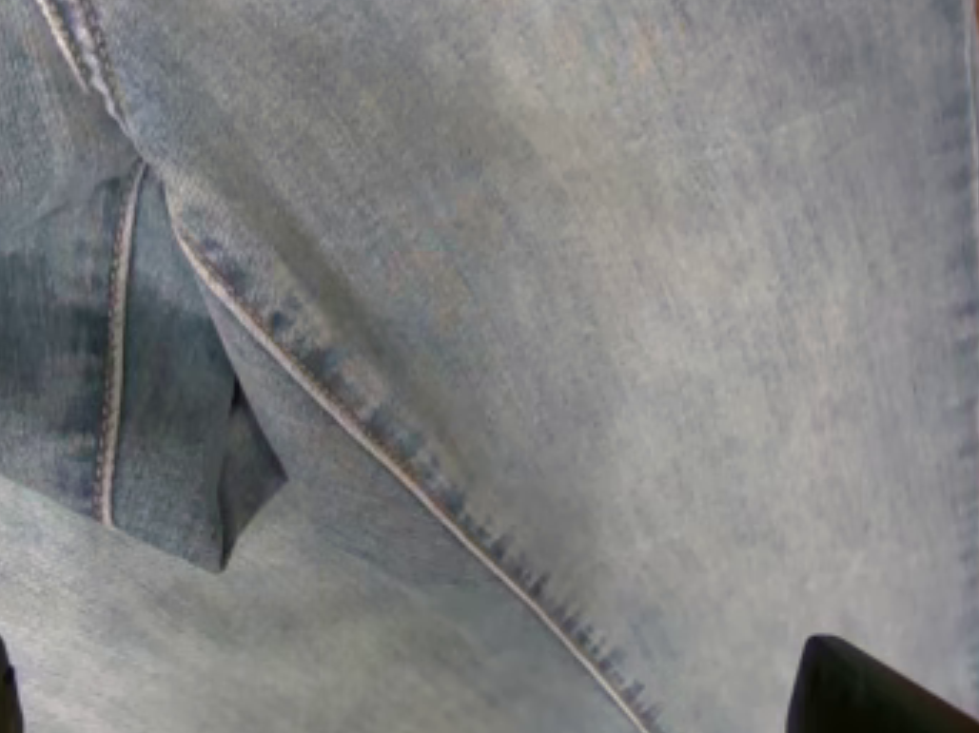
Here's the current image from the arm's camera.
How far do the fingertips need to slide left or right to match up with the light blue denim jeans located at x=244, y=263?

1.5 in to the left

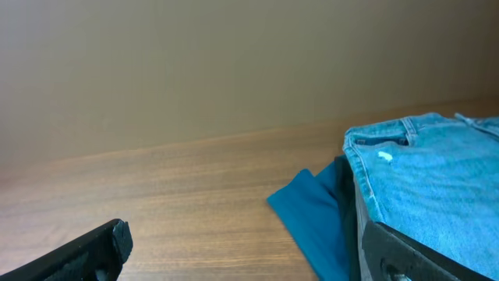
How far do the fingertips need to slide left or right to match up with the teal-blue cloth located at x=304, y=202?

3.1 in to the right

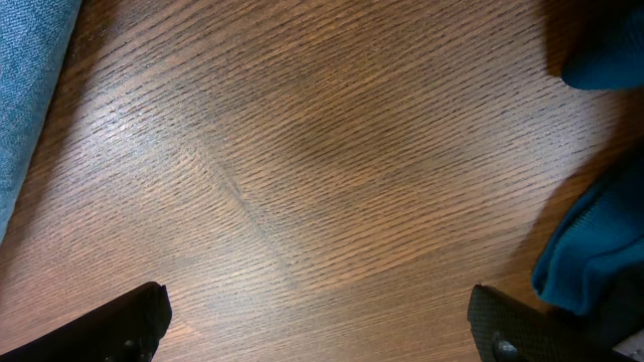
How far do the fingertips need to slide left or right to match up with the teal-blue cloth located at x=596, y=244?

4.6 in to the right

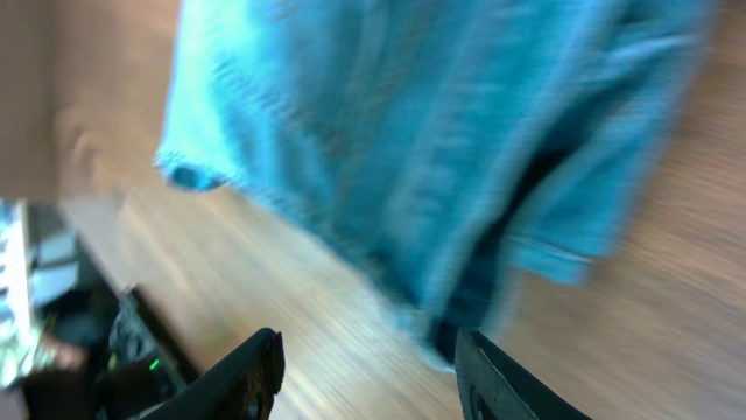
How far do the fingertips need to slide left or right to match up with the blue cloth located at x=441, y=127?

1.5 in to the right

